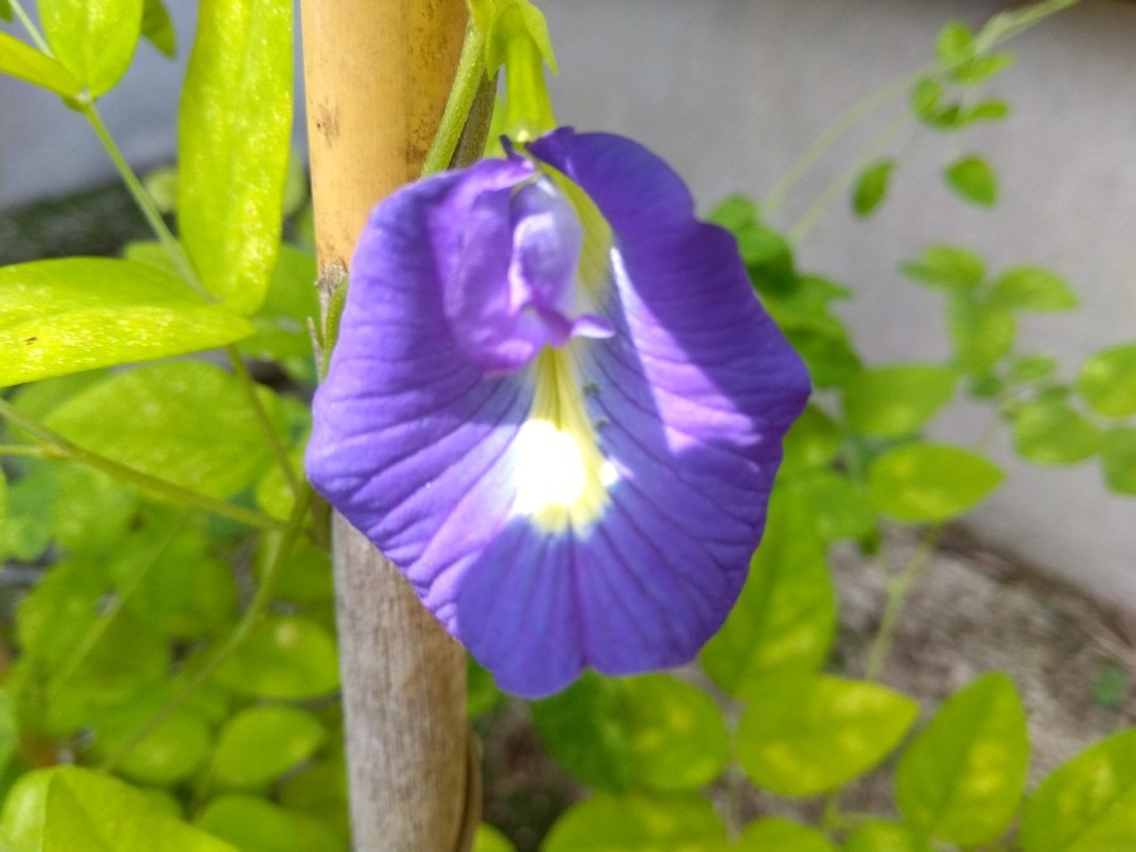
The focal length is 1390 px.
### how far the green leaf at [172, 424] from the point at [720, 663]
About 0.077 meters

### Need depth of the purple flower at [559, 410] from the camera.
About 0.124 meters

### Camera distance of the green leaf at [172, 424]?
About 0.166 meters

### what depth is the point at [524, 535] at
About 0.122 meters

